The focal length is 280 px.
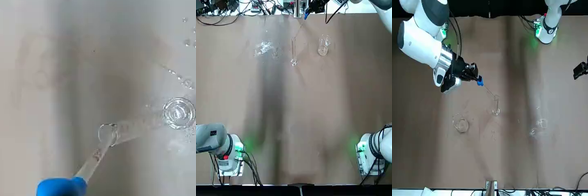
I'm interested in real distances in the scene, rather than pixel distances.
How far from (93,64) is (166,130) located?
22.6 centimetres

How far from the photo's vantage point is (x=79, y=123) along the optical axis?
69.5 cm

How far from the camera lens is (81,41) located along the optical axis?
67.2 cm

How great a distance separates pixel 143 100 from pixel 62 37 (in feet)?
0.894

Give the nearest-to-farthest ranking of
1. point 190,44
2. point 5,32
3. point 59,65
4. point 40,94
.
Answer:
point 190,44
point 59,65
point 40,94
point 5,32

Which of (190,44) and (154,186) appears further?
(154,186)

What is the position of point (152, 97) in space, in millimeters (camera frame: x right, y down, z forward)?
(107, 0, 573)

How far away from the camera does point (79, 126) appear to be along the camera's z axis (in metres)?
0.696

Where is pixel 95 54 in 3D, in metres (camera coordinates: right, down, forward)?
(-0.007, -0.101, 0.650)

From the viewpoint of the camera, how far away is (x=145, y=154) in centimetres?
58.9

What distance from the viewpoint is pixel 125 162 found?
0.620m

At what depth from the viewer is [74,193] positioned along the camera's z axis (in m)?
0.143

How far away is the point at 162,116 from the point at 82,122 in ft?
0.678

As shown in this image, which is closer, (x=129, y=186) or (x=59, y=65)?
(x=129, y=186)

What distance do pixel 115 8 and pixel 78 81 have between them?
188mm

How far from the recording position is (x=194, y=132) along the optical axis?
528mm

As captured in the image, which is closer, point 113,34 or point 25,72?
point 113,34

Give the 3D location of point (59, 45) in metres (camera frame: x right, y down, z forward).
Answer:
(-0.099, -0.135, 0.715)

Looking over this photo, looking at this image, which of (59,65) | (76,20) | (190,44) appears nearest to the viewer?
(190,44)

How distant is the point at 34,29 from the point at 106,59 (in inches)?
10.38

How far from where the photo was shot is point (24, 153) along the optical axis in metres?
0.841

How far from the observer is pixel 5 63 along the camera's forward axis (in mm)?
867

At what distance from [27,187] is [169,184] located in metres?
0.480
